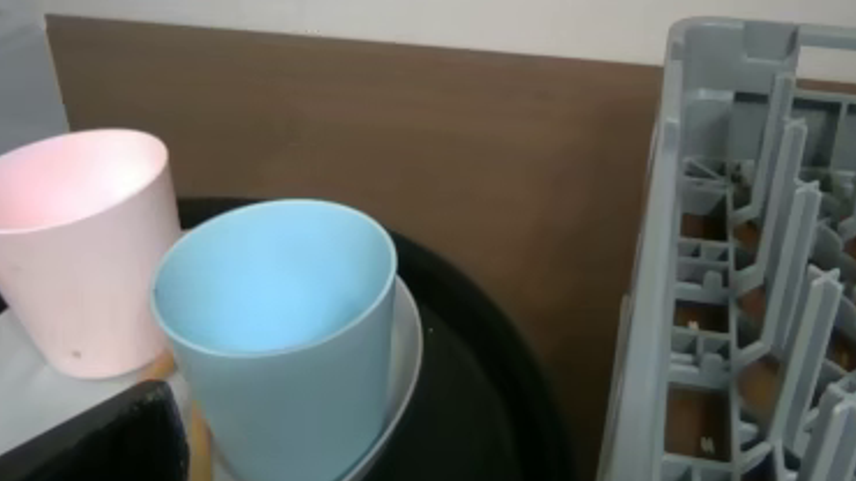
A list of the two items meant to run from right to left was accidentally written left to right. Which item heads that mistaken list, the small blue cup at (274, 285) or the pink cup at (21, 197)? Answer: the pink cup
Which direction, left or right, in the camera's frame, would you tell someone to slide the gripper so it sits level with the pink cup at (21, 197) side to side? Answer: left
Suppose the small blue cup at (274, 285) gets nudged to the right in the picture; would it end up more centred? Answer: yes
